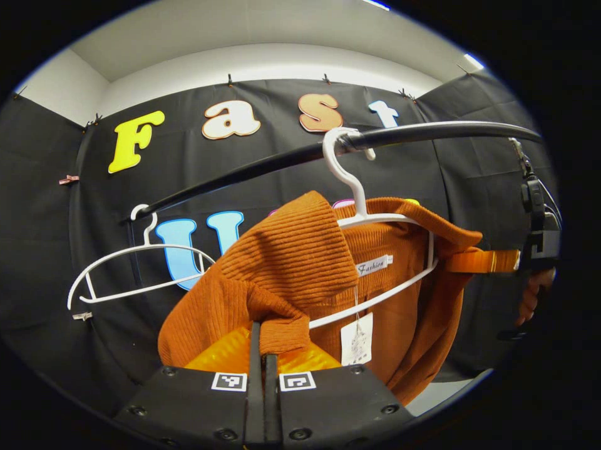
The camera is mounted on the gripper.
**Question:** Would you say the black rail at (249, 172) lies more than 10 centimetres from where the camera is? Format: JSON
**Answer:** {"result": true}

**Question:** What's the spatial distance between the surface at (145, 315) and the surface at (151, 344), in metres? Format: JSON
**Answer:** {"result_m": 0.201}

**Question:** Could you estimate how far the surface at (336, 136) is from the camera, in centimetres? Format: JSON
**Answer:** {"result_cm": 17.0}

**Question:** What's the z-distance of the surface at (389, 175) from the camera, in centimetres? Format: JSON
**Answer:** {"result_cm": 86.2}

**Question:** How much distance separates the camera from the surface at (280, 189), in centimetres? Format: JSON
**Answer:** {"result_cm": 74.7}

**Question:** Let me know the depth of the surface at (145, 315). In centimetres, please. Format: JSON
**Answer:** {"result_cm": 59.0}

